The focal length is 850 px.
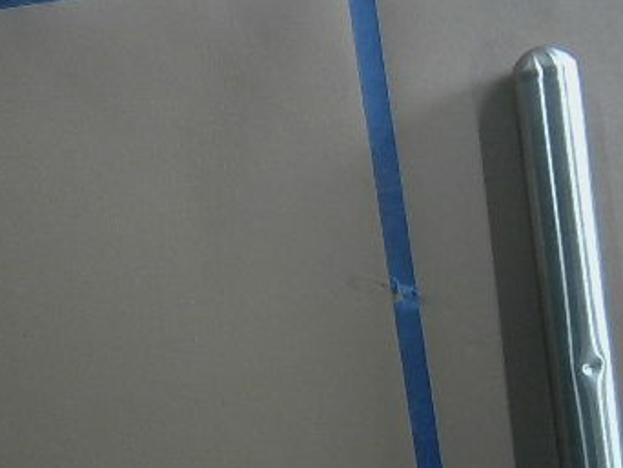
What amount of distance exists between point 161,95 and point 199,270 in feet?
0.222

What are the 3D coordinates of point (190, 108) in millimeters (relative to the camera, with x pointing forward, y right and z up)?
(320, -46, 47)

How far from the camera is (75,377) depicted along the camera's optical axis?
1.075 feet

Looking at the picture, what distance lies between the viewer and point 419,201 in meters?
0.325

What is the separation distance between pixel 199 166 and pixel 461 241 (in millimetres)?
105

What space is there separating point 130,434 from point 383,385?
0.100 metres

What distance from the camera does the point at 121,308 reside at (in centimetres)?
32.6

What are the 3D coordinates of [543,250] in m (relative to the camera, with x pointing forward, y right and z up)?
(0.314, 0.087, -0.006)

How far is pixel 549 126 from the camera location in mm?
307

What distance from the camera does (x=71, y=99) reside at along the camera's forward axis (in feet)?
1.045

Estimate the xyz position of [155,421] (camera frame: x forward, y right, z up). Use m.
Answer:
(0.330, -0.060, -0.073)

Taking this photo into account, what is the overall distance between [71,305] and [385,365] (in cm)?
12.3

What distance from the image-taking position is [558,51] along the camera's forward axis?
305 millimetres

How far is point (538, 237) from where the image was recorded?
31.5 centimetres

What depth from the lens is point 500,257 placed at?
32.8 cm

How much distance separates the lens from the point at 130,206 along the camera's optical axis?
1.058 feet

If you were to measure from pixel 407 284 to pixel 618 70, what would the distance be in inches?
4.54

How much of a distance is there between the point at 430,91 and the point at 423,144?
20 millimetres
